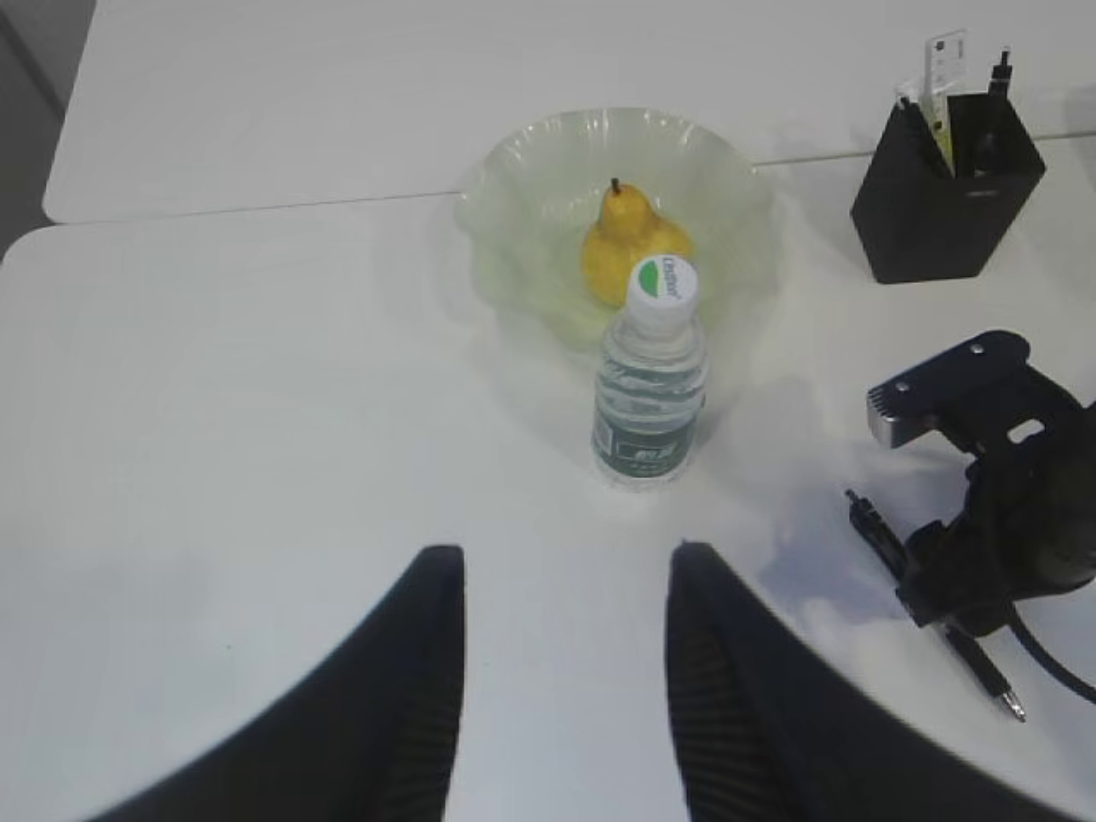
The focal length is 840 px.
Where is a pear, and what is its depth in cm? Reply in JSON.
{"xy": [625, 240], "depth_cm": 53.7}
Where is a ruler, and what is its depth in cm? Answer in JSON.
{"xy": [941, 77], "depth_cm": 54.5}
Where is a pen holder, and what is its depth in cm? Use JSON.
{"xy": [942, 225], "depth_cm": 54.5}
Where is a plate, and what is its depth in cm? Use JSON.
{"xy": [516, 190], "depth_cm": 60.9}
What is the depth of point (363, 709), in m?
0.077
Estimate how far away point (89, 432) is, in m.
0.545
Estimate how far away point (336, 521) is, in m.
0.509
